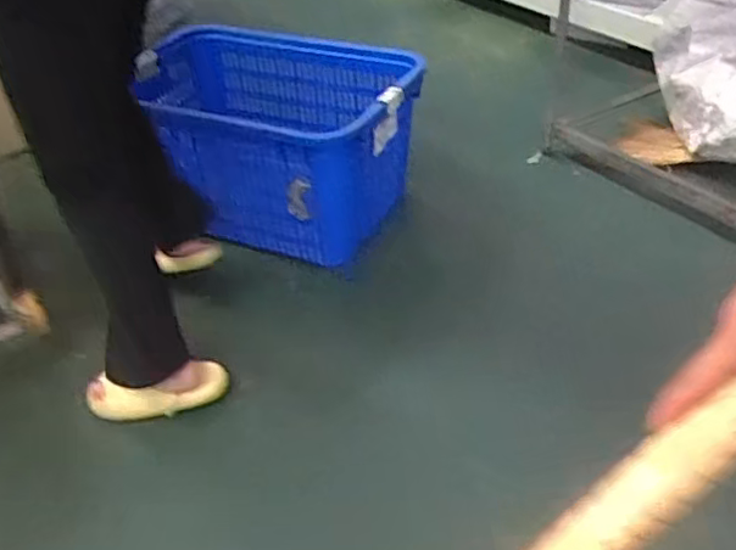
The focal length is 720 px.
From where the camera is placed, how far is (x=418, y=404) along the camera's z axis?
4.707ft

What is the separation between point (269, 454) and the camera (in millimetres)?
1281

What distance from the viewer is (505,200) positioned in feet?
5.713

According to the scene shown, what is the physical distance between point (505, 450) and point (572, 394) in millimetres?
214

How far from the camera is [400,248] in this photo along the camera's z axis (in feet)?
5.335

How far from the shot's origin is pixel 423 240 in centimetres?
165.0

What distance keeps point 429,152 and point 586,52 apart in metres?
0.671

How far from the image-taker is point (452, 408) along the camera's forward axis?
4.764 feet

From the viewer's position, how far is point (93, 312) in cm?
138.0

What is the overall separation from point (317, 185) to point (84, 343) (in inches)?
21.43

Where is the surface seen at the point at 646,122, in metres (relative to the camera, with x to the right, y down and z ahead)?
(0.775, -0.426, 2.011)

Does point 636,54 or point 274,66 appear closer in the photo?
point 274,66

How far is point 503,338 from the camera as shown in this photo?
1.589 m

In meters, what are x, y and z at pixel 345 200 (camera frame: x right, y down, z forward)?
(-0.048, -0.160, 1.539)

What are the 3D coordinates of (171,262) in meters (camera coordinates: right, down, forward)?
(-0.392, -0.025, 1.439)

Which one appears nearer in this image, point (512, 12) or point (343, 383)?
point (343, 383)

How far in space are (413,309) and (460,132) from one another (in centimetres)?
58.8

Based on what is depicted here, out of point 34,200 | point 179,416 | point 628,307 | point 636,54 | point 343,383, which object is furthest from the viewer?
point 636,54

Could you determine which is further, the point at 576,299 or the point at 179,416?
the point at 576,299

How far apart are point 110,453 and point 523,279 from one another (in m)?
0.949

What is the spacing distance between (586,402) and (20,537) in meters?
1.062

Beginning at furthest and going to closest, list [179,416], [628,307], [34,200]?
[34,200] → [628,307] → [179,416]

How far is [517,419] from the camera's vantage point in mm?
1446
